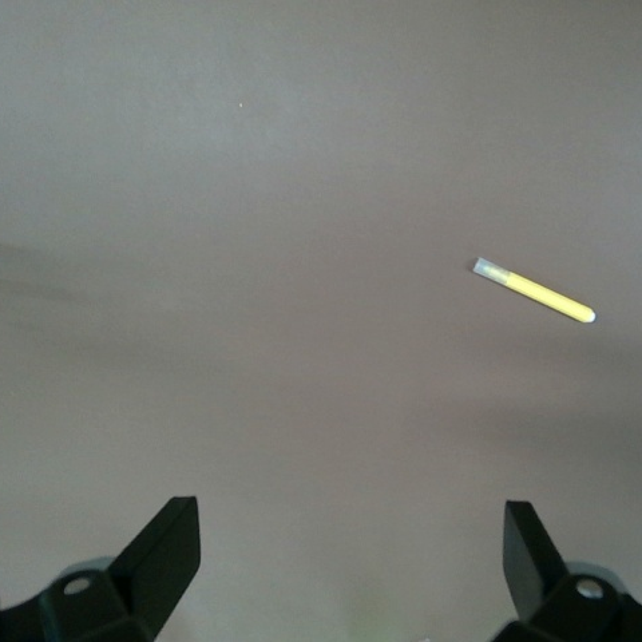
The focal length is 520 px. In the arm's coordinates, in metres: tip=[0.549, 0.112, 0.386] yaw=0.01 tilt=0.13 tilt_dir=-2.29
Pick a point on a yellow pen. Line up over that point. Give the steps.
Yellow pen: at (535, 292)
Where the gripper would land: (408, 302)
Offset right in the image: about 0.130 m
Offset up in the image: about 0.012 m
Image right, in the arm's axes = (cos(yaw), sin(yaw)) = (cos(0.01), sin(0.01)) = (1.000, 0.010)
Image up, in the arm's axes = (-sin(yaw), cos(yaw)) = (-0.010, 1.000)
Move = offset right * image right + offset up * image up = 0.130 * (1.000, 0.010) + 0.012 * (-0.010, 1.000) = (0.130, 0.013) m
Goal = tip + move = (0.549, 0.112) + (0.130, 0.013) = (0.679, 0.125) m
Length of the move = sqrt(0.130^2 + 0.013^2) = 0.131 m
Lined up to begin with (within 0.02 m)? 0.131 >= 0.02, so no
